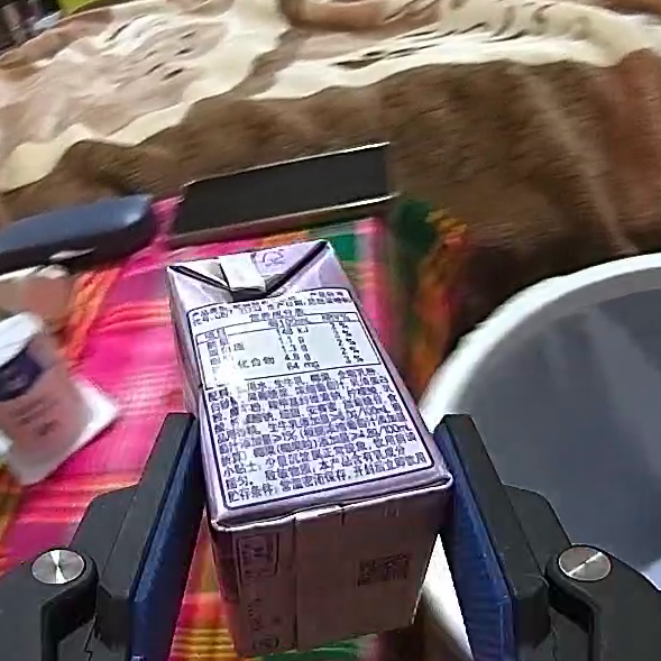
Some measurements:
To grasp the purple drink carton, the gripper must open about 3.5 cm.
When the purple drink carton and the brown blanket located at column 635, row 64 are compared by distance to the camera, the closer is the purple drink carton.
